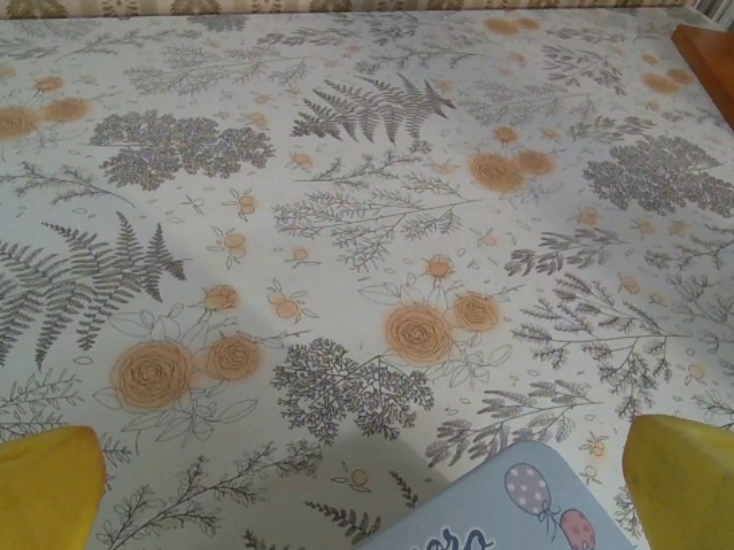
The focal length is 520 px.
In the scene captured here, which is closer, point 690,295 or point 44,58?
point 690,295

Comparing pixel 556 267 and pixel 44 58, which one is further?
pixel 44 58

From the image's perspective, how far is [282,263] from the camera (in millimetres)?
324

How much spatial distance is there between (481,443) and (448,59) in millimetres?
392

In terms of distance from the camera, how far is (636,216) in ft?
1.347

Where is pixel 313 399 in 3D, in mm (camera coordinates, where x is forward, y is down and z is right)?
(273, 64, -28)

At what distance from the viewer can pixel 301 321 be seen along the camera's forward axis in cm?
30.1

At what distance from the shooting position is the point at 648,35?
2.094 ft

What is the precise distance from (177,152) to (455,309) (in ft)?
0.743

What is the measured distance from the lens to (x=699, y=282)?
0.374 m

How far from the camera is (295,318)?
30.1 cm

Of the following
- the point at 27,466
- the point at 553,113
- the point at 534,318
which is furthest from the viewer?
the point at 553,113

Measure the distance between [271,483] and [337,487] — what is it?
0.031m

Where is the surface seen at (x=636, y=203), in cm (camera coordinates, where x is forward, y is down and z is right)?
(42.0, -5.8, 21.6)

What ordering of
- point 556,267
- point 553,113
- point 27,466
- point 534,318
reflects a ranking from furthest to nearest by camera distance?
point 553,113 → point 556,267 → point 534,318 → point 27,466

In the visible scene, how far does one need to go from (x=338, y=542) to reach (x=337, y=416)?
5.8 cm

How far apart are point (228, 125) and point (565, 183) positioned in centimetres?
27.2

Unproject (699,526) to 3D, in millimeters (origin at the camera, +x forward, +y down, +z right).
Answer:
(78, 36, 48)

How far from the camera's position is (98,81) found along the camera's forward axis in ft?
1.345

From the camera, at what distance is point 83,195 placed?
0.332m

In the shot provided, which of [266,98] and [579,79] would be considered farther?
[579,79]

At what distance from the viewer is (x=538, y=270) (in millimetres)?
356

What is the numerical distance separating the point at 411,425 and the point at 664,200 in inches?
11.97
